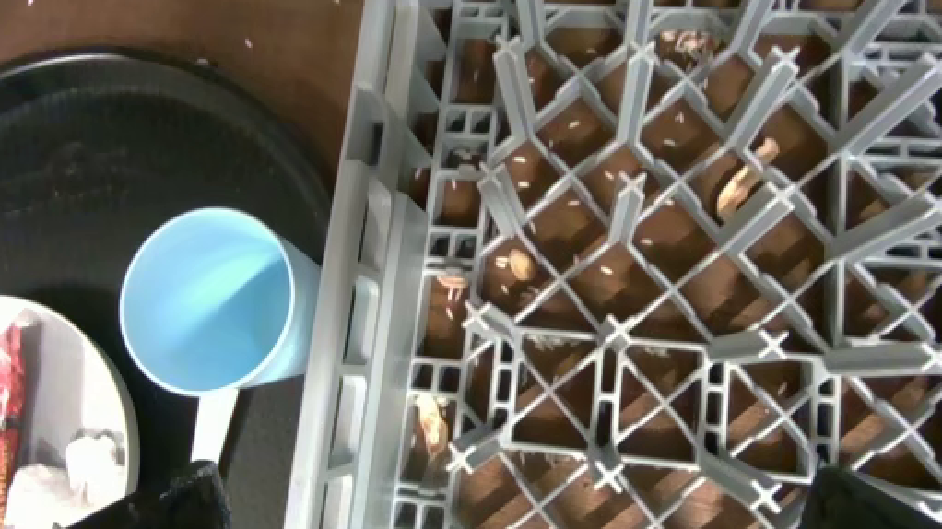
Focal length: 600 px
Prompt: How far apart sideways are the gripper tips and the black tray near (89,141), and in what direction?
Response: 10 in to the left.

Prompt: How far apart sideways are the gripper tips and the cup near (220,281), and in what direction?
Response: 6 in to the left.

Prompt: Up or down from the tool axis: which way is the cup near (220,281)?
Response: Down.

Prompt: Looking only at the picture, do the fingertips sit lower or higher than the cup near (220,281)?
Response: Lower.

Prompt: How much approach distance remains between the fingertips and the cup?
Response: 8 in.

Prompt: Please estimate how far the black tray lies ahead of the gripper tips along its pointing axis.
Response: 11 in.

